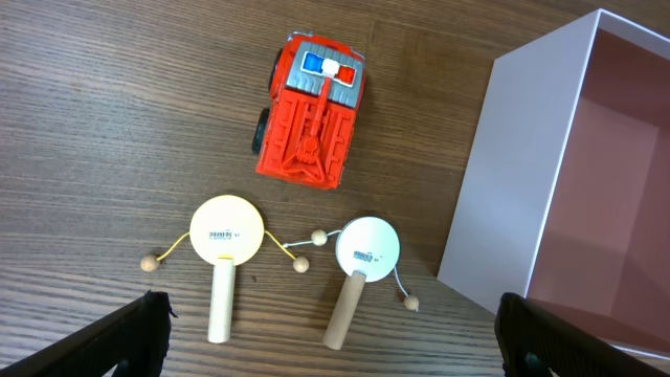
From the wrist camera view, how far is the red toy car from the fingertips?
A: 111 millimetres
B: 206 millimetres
A
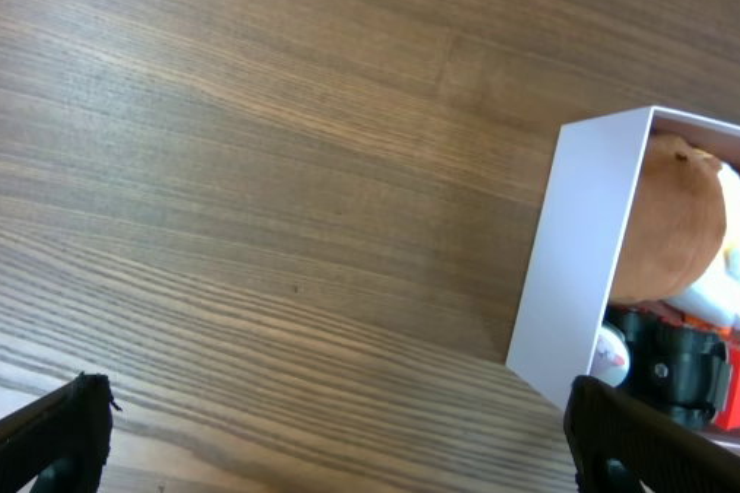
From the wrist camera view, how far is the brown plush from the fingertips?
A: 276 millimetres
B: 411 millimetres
A
